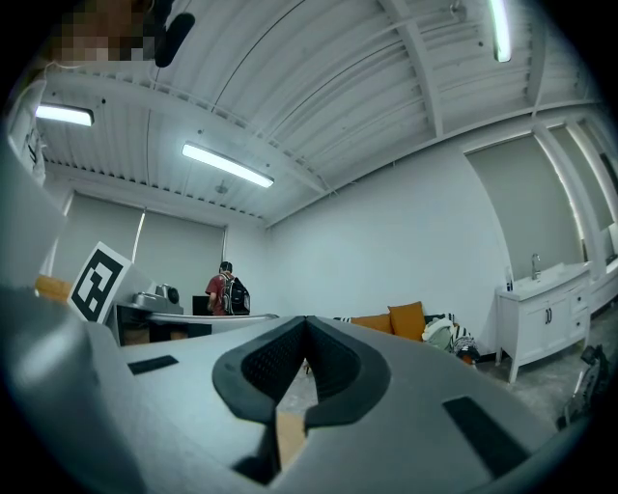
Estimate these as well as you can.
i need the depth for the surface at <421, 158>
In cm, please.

about 154.4 centimetres

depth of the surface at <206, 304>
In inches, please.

about 75.7 inches

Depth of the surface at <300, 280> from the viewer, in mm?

about 2675 millimetres

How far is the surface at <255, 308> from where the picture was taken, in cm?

about 305.3 centimetres

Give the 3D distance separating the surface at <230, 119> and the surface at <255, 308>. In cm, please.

about 342.5 centimetres

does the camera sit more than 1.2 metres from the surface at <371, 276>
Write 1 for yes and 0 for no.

1

